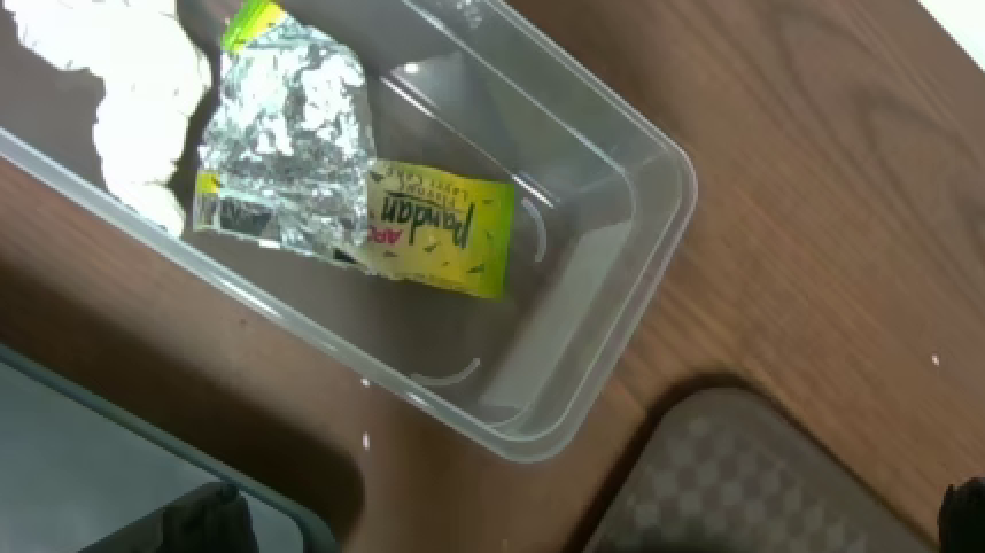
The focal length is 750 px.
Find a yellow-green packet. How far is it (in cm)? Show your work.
Position in the image: (439, 230)
Edge pixels: (368, 214), (507, 243)
Apparent size = √((507 - 368)² + (243 - 214)²) = 142 px
Actual size ≈ 6.4 cm
Distance = focal length × actual size / apparent size = 750 × 6.4 / 142 = 33.8 cm
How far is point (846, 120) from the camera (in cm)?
46.3
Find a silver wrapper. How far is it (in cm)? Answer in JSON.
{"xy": [290, 143], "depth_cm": 29.1}
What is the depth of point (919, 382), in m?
0.45
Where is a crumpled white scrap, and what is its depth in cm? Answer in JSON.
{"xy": [111, 47], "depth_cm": 26.8}
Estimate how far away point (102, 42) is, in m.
0.27
